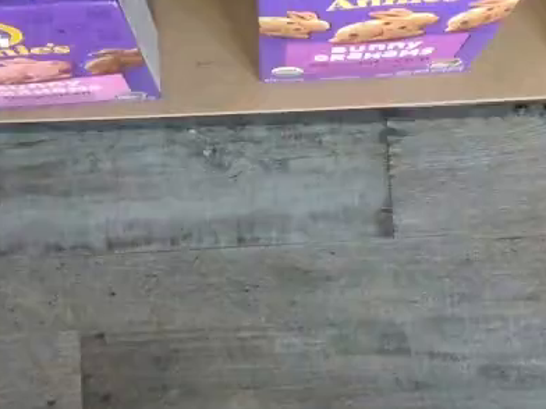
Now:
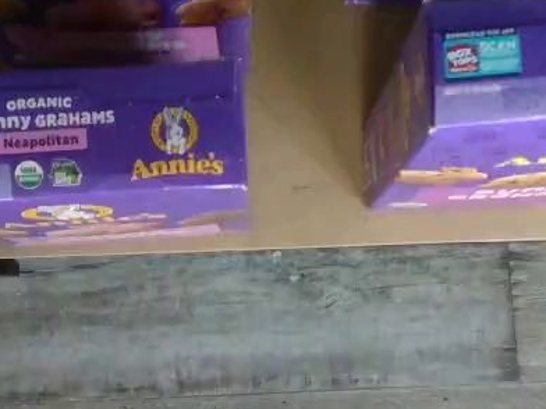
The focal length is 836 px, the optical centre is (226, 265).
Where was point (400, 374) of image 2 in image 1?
[295, 233]
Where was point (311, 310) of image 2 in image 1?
[221, 180]
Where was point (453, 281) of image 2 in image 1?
[340, 154]
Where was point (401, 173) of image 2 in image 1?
[260, 22]
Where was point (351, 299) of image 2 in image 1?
[255, 170]
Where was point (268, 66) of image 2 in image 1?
out of view
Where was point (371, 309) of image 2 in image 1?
[271, 179]
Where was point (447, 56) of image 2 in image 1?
out of view
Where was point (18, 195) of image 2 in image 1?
out of view
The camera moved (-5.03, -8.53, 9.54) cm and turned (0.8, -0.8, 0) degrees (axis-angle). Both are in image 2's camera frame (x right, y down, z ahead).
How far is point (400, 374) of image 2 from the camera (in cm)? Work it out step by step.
Same point in image 1: (295, 233)
Lens distortion: small
Without the rotation = (295, 233) rotated by (-0.8, 0.8, 0) degrees = (307, 245)
Disparity in y = 245 − 374 = -129 px
Pixels from centre = 245 − 265 = -20 px
Depth = (focal length × move down − pixels from centre × move ahead) ÷ disparity = (836 × (-8.53) − (-20) × 9.54) ÷ (-129) = (-7131.08 − (-190.8)) ÷ (-129) = -6940.28 ÷ (-129) = 53.8 cm
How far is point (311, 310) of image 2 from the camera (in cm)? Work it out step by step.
Same point in image 1: (221, 180)
Lens distortion: small
Without the rotation = (221, 180) rotated by (-0.8, 0.8, 0) degrees = (233, 192)
Disparity in y = 192 − 310 = -118 px
Pixels from centre = 192 − 265 = -73 px
Depth = (focal length × move down − pixels from centre × move ahead) ÷ disparity = (836 × (-8.53) − (-73) × 9.54) ÷ (-118) = (-7131.08 − (-696.42)) ÷ (-118) = -6434.66 ÷ (-118) = 54.5 cm
